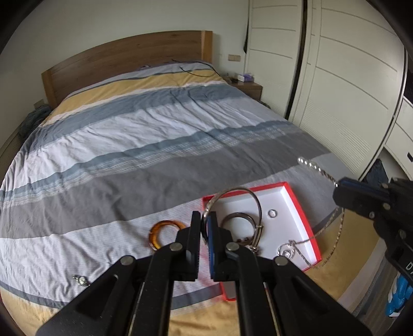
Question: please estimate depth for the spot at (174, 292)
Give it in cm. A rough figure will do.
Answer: ~22 centimeters

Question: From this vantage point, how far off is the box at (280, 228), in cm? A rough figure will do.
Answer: ~30 centimeters

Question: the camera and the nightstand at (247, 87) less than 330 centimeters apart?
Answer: yep

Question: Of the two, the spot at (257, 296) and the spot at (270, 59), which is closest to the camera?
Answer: the spot at (257, 296)

